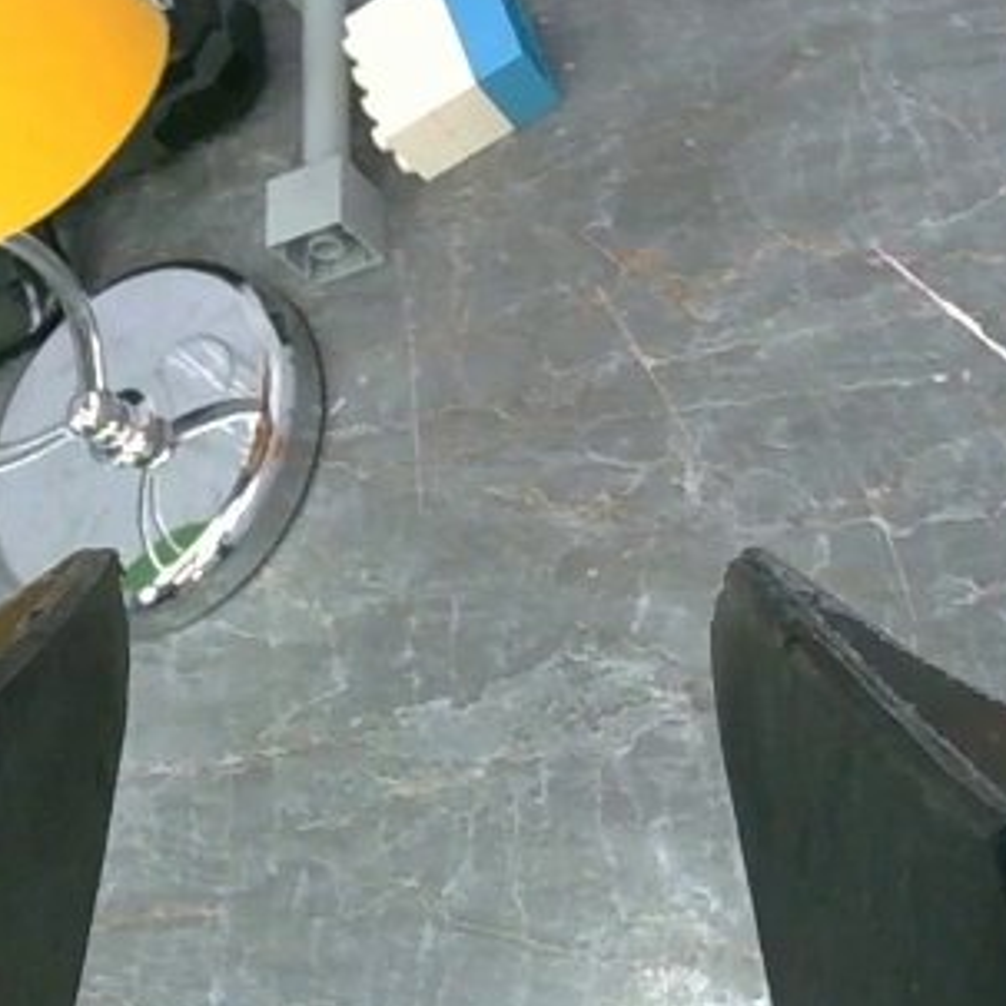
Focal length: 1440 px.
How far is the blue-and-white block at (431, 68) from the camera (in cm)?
50.4
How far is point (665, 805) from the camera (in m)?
0.396
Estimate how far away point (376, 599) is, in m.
0.469
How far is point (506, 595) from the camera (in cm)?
44.5
